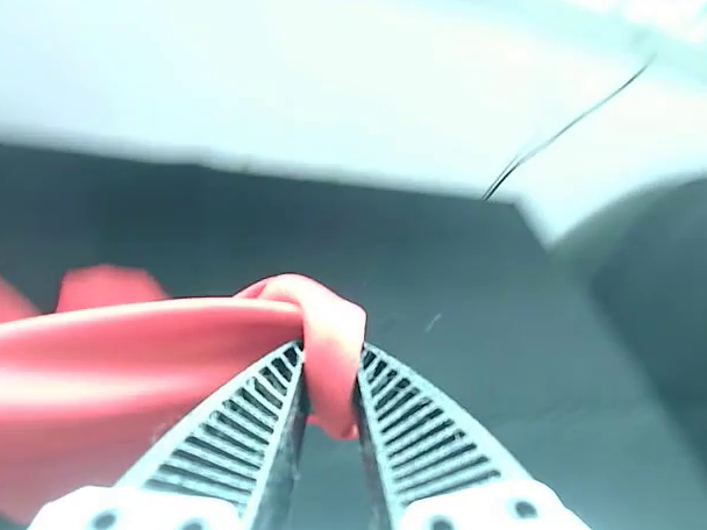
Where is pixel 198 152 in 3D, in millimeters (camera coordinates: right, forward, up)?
(-154, 525, 112)

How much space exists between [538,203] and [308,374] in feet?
2.101

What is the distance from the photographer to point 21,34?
0.403 metres

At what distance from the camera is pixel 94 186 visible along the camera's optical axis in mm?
472

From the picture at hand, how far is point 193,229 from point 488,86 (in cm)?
32.8

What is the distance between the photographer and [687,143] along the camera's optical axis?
0.667 m

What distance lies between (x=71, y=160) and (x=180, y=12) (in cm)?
17.2

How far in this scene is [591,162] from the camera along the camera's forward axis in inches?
25.97

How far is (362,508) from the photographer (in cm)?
36.8

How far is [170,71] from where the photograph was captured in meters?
0.456

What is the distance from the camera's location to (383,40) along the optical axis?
0.476 metres

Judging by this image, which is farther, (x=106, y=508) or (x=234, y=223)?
(x=234, y=223)

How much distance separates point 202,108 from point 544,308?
0.402m

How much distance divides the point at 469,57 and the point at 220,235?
29.2 centimetres

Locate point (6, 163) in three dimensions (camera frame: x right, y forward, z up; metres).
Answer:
(-0.299, 0.455, 0.088)

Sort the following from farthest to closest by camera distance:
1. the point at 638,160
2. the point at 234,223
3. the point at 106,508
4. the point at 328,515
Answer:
the point at 638,160 → the point at 234,223 → the point at 328,515 → the point at 106,508

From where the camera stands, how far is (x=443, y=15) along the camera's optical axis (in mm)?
470

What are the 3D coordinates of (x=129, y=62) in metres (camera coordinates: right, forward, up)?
(-0.187, 0.442, 0.170)

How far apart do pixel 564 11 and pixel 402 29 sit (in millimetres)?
155

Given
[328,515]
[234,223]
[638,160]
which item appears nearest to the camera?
[328,515]

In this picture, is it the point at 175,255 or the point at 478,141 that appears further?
the point at 478,141

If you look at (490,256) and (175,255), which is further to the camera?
(490,256)

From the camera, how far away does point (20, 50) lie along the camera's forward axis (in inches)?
16.25
